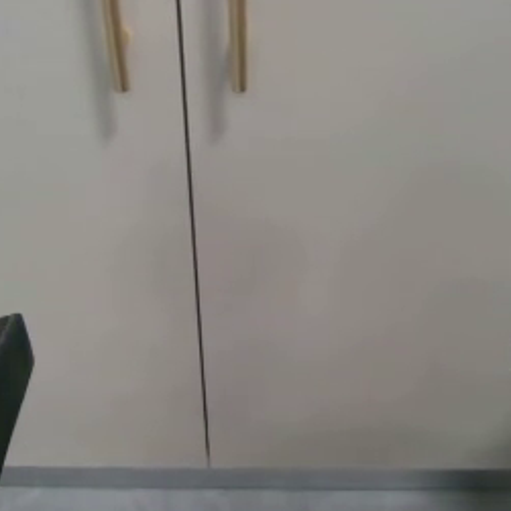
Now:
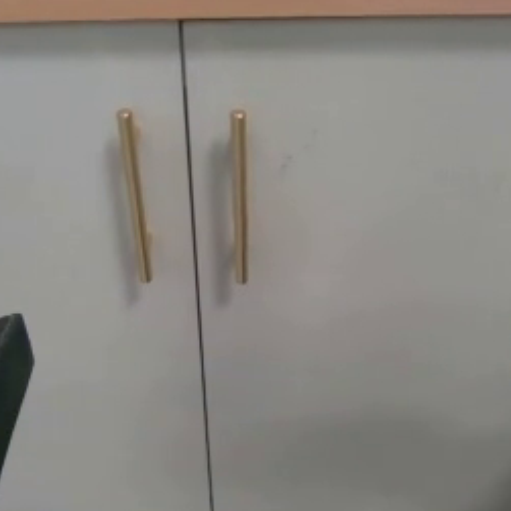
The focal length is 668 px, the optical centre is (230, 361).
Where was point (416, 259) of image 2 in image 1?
[454, 67]
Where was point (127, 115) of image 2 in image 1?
out of view
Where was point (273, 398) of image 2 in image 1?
[278, 270]
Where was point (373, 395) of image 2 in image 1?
[396, 267]
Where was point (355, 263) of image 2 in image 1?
[379, 73]
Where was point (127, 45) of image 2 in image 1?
out of view
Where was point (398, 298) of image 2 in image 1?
[430, 125]
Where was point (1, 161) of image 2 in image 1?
out of view
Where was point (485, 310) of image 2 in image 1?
out of view
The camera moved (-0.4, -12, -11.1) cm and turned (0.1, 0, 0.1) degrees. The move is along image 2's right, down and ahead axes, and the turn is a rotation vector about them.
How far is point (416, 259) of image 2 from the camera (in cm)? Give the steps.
Match in image 1: (454, 67)
Lens distortion: small
Corrected for the turn = (454, 67) rotated by (-0.1, 0, -0.1) degrees = (453, 68)
Disparity in y = 68 - 259 = -191 px
Pixels from centre = 68 - 361 = -293 px
Depth = (focal length · move down - pixels from centre · move ahead) / disparity = (668 · (-12) - (-293) · (-11.1)) / (-191) = (-8016 - 3252.3) / (-191) = -11268.3 / (-191) = 59.0 cm
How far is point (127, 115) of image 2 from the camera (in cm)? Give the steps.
Match in image 1: out of view, so can't triangulate
Depth by eye ≈ 45.9 cm
